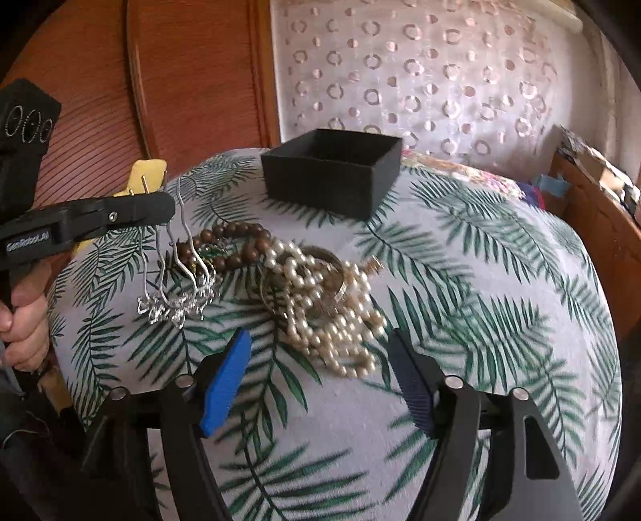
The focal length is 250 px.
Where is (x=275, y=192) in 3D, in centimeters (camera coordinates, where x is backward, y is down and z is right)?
(-26.8, -8.7, -4.9)

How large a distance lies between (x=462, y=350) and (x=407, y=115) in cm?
205.0

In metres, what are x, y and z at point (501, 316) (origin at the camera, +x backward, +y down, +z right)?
(-0.146, 0.035, 0.137)

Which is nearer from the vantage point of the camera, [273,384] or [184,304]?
[273,384]

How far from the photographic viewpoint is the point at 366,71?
1.476 m

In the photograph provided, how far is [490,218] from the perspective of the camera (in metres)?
0.234

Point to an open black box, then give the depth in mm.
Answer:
(333, 172), 216 mm

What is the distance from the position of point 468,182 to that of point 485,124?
1784 millimetres

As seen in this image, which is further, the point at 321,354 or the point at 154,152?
the point at 154,152

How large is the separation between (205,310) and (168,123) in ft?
3.129

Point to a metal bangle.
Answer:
[341, 277]

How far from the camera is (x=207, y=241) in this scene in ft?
0.734

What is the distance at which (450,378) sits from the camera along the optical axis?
0.237 ft

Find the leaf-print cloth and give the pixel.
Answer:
(481, 281)

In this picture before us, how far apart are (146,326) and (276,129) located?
7.828 feet

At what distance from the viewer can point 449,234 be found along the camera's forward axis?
216mm

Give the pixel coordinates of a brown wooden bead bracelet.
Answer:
(236,241)

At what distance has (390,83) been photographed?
1.471 m

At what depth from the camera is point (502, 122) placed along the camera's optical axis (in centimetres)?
123.5

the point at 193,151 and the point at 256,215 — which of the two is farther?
the point at 193,151

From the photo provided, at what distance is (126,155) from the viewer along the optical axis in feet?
2.032
